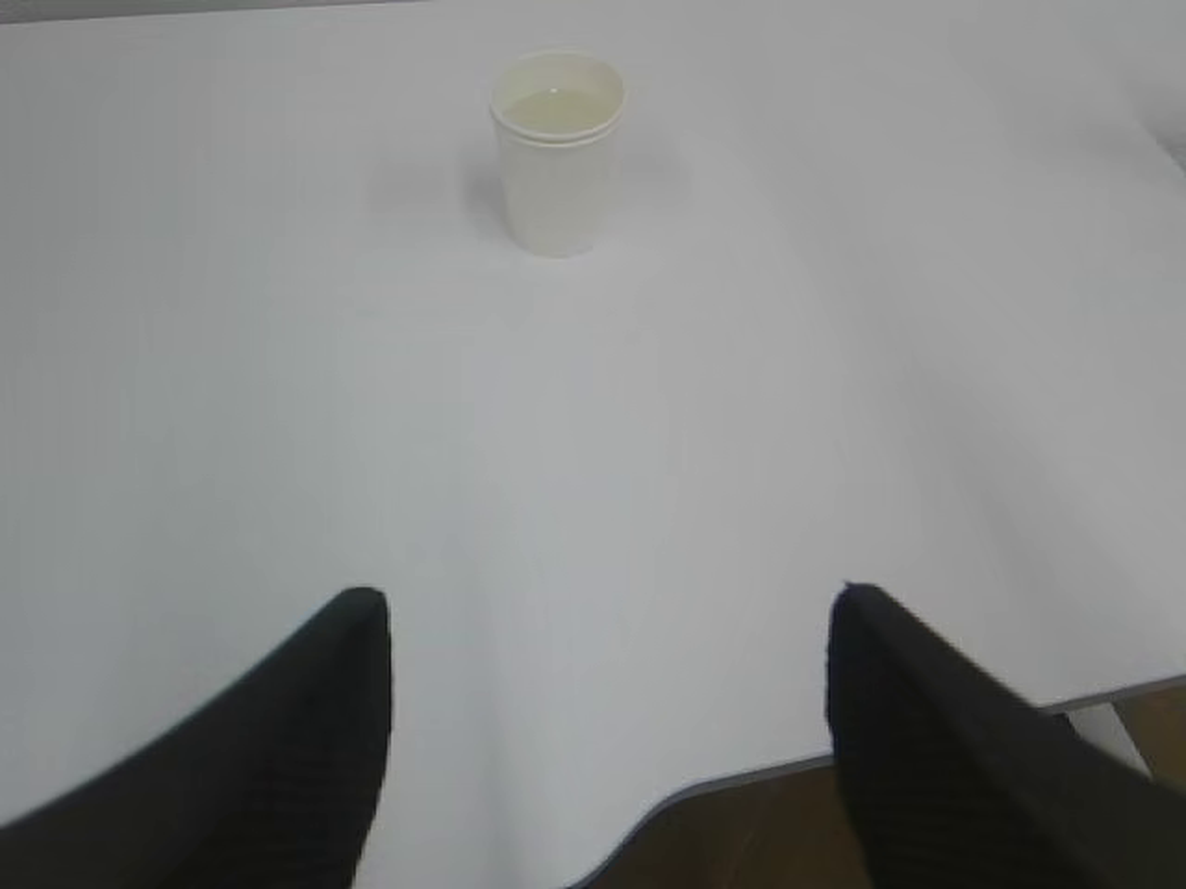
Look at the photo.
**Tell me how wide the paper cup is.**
5.6 centimetres

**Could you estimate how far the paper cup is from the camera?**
43.9 centimetres

